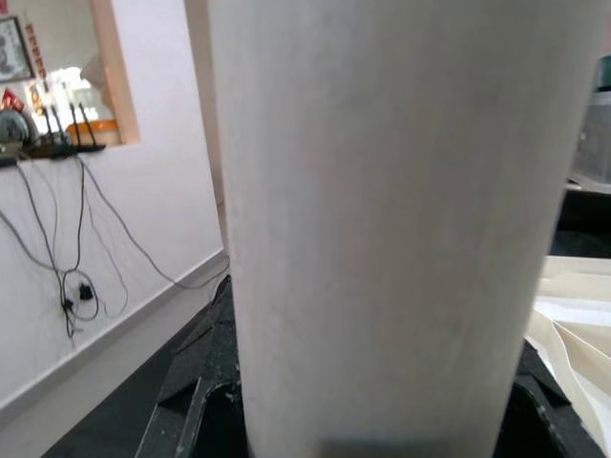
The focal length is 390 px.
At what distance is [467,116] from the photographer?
0.045 m

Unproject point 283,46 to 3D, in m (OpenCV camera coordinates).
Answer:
(-0.003, -0.021, 0.046)

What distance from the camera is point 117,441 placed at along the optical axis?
321 millimetres

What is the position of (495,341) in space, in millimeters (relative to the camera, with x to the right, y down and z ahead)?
(27, 17, 56)

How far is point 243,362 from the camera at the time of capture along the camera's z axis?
6.3cm

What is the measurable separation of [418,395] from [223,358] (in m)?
0.032

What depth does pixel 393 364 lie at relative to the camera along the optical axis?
54 millimetres

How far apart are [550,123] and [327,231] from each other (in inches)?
1.21

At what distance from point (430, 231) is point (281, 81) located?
0.086ft

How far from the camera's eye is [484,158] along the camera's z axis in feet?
0.154

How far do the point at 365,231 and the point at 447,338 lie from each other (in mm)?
20

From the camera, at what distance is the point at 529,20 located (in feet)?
0.141

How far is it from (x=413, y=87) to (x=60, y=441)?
0.411 meters

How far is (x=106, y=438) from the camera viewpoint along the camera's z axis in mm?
325

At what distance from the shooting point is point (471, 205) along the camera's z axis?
1.90 inches

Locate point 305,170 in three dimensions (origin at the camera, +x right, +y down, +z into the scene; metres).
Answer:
(0.000, -0.007, 0.049)

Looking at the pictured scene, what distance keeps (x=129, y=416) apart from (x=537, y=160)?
15.60 inches

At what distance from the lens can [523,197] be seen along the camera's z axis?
5.0 centimetres
